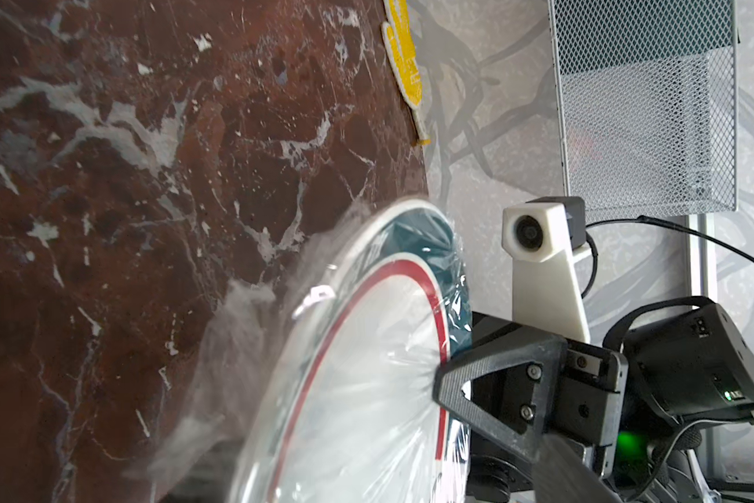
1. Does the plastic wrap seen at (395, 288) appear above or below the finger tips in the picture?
above
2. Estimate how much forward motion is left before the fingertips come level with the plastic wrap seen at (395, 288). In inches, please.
2.1
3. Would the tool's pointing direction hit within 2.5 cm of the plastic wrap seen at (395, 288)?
yes
